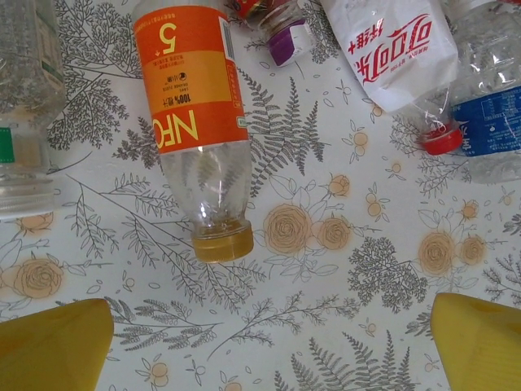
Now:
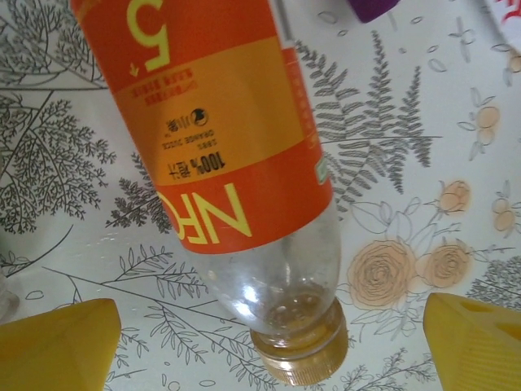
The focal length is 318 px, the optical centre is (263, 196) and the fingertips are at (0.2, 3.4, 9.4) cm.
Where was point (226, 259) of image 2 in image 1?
[183, 154]
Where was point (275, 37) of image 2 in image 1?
[223, 52]
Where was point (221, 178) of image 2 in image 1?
[188, 107]
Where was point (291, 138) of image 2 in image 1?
[224, 97]
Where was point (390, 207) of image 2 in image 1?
[295, 183]
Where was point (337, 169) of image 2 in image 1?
[262, 150]
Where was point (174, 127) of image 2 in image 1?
[170, 80]
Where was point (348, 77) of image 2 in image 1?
[273, 99]
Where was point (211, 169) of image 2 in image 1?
[183, 102]
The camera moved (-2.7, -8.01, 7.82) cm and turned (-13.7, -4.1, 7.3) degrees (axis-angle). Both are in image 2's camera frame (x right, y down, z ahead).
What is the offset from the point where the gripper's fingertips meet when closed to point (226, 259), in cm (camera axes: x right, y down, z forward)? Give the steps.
Same point in image 1: (183, 154)
Lens distortion: small
With the camera's turn undone = (183, 154) rotated by (13.7, 4.1, -7.3) degrees = (193, 84)
Disparity in y = 84 - 259 = -175 px
Pixels from centre = 84 - 196 = -112 px
Depth = (focal length × move down - pixels from centre × move ahead) / disparity = (318 × (-8.01) - (-112) × 7.82) / (-175) = (-2547.18 - (-875.84)) / (-175) = -1671.34 / (-175) = 9.6 cm
Right of the camera = (x - centre x) × depth / focal length = (226 - 263) × 9.6 / 318 = -1.1 cm
Down from the camera = (y - centre y) × depth / focal length = (259 - 196) × 9.6 / 318 = 1.9 cm
Offset = (right, down, depth) - fingertips = (-1.1, 1.9, 9.6) - (0.2, 3.4, 9.4) = (-1.3, -1.5, 0.2) cm
If I closed now, would that point be between the fingertips? maybe
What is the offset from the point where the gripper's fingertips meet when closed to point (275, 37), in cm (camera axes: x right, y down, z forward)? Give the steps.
Same point in image 1: (223, 52)
Lens distortion: small
With the camera's turn undone = (223, 52) rotated by (13.7, 4.1, -7.3) degrees = (216, -45)
Disparity in y = -45 - 37 = -82 px
Pixels from centre = -45 - 196 = -241 px
Depth = (focal length × move down - pixels from centre × move ahead) / disparity = (318 × (-8.01) - (-241) × 7.82) / (-82) = (-2547.18 - (-1884.62)) / (-82) = -662.56 / (-82) = 8.1 cm
Right of the camera = (x - centre x) × depth / focal length = (275 - 263) × 8.1 / 318 = 0.3 cm
Down from the camera = (y - centre y) × depth / focal length = (37 - 196) × 8.1 / 318 = -4.0 cm
Offset = (right, down, depth) - fingertips = (0.3, -4.0, 8.1) - (0.2, 3.4, 9.4) = (0.1, -7.4, -1.3) cm
If I closed now, would that point be between the fingertips? no
